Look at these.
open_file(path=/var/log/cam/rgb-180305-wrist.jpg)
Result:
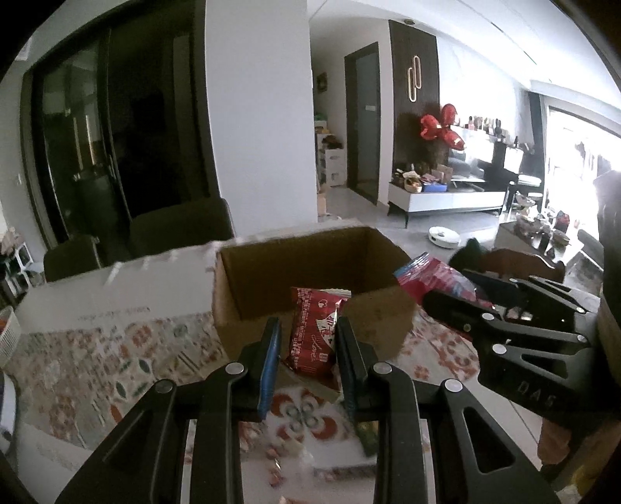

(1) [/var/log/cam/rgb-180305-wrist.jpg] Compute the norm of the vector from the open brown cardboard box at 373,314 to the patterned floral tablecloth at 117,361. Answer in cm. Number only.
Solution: 44.8
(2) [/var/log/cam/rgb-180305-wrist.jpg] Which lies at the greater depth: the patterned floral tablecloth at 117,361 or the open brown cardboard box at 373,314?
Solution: patterned floral tablecloth
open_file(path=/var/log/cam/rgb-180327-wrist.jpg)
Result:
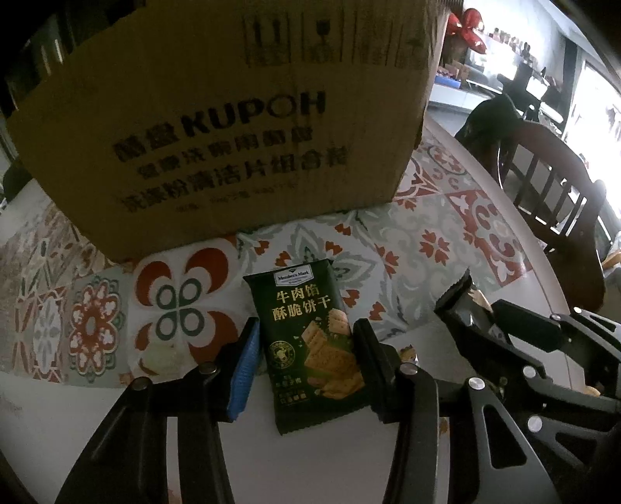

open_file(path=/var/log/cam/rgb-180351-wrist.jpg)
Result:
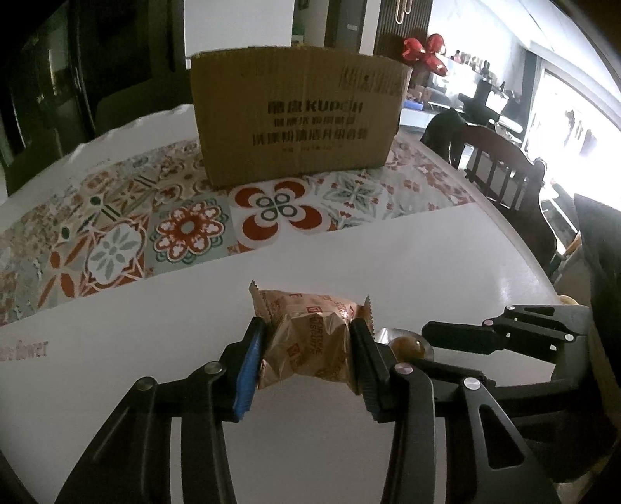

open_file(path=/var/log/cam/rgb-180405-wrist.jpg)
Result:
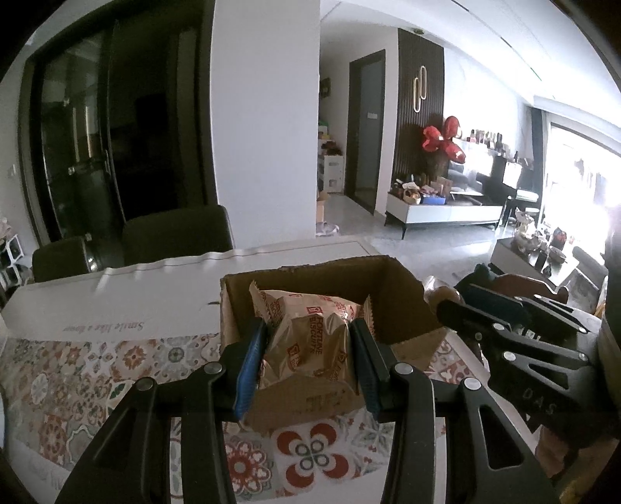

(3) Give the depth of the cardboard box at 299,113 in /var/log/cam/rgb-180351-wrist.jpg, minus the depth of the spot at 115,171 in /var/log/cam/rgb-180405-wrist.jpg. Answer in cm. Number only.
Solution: -85.3
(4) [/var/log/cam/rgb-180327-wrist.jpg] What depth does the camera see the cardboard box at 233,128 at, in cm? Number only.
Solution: 9.1
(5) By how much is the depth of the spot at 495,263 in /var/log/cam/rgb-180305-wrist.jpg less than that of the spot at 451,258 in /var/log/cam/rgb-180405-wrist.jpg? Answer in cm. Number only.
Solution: 160.6
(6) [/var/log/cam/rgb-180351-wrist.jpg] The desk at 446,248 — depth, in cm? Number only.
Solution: 22.0
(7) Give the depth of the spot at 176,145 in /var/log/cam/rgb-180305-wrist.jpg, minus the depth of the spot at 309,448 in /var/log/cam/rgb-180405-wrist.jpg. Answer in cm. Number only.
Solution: 97.7
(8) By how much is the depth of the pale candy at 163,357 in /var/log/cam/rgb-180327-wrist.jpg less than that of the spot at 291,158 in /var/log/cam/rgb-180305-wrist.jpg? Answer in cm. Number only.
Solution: 119.5
